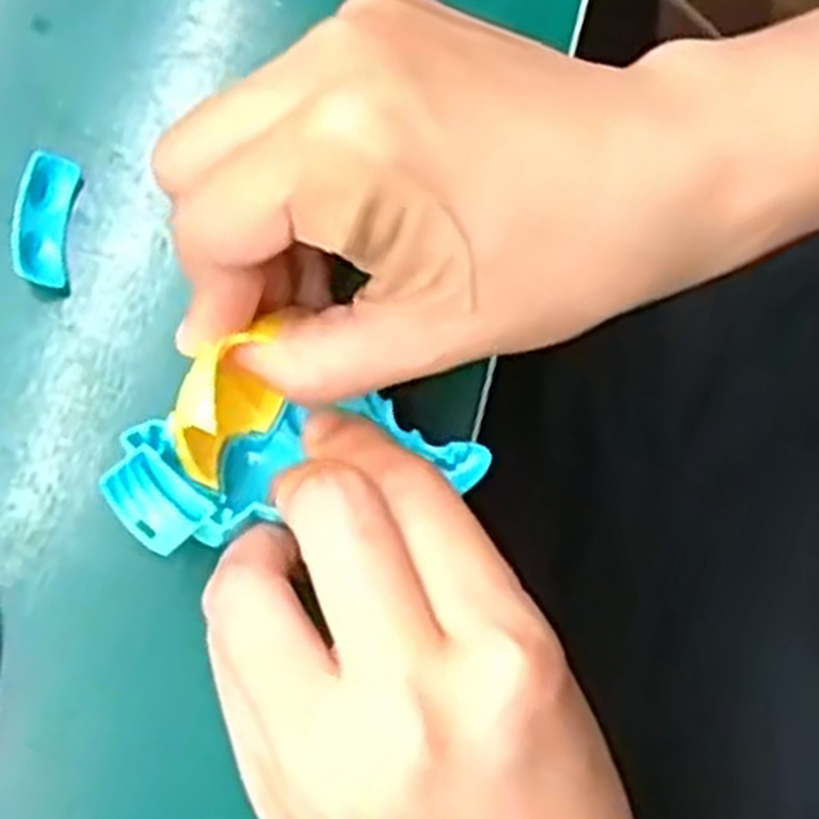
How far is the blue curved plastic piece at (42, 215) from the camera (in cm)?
28.7
